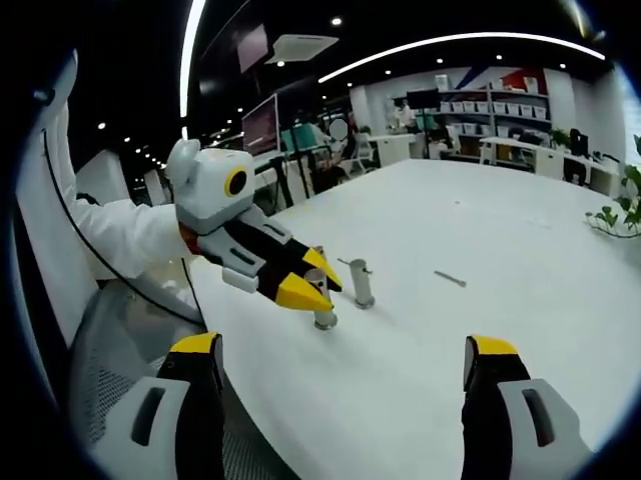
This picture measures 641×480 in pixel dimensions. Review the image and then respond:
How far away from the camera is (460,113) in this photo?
3.570 meters

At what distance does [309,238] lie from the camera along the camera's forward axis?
0.472 meters

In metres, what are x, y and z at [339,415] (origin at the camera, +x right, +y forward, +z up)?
(0.005, 0.148, -0.154)

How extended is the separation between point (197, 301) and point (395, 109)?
19.752 ft

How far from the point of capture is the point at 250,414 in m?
0.155

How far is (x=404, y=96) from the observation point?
4.346 metres

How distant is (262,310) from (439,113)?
5621mm

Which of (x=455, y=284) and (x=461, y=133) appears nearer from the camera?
(x=455, y=284)

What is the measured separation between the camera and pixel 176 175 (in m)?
0.133

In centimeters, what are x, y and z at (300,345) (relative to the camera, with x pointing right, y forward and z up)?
(-3.8, 23.1, -11.8)

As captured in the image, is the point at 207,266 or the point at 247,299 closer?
the point at 247,299

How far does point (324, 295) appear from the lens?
7.03 inches

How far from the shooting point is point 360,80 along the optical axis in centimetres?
470.3

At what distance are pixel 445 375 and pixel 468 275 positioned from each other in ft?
0.522

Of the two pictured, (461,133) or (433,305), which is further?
(461,133)

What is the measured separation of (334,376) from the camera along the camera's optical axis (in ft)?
0.615

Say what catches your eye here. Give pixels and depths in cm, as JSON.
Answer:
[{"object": "loose cotter pin", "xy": [450, 279], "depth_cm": 26.7}]

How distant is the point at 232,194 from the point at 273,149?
0.638 m
